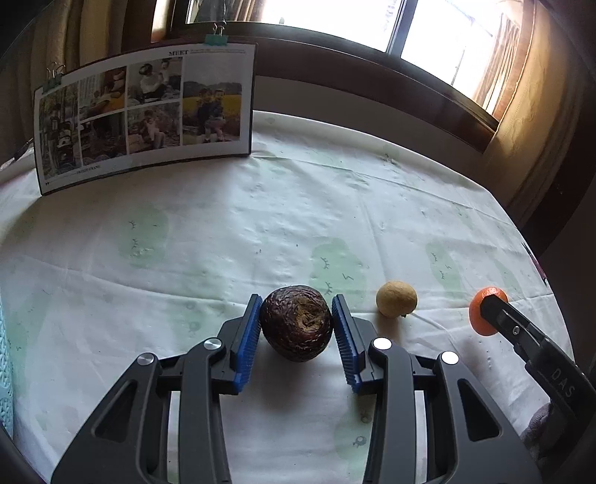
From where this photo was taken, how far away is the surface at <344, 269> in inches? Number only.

6.7

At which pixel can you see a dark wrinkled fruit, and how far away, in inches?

<295, 323>, 4.1 inches

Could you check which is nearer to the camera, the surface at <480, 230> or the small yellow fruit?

small yellow fruit

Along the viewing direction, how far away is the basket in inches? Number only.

Not in frame.

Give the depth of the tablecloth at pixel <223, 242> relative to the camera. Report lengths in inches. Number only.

6.4

